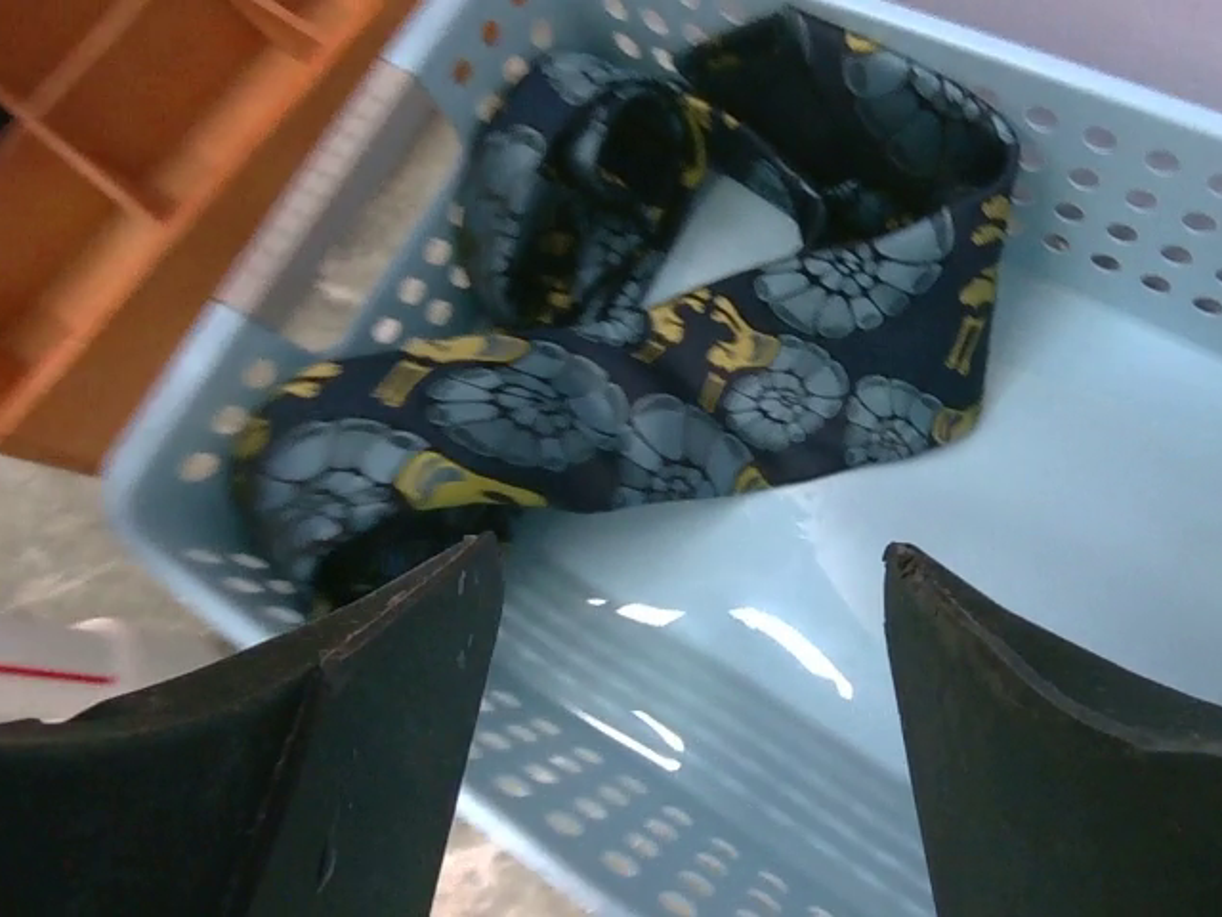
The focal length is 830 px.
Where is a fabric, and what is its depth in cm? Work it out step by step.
Location: (797, 373)
Endpoints: (559, 54), (672, 499)
Apparent span = sqrt((672 - 559)^2 + (499 - 54)^2) = 459 px
Real span: about 13.4 cm
Depth = focal length * real span / apparent span = 830 * 13.4 / 459 = 24.2 cm
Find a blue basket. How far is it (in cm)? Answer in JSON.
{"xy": [1219, 495], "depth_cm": 23.6}
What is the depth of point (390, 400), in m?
0.207
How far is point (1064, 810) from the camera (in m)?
0.070
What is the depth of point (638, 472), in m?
0.233
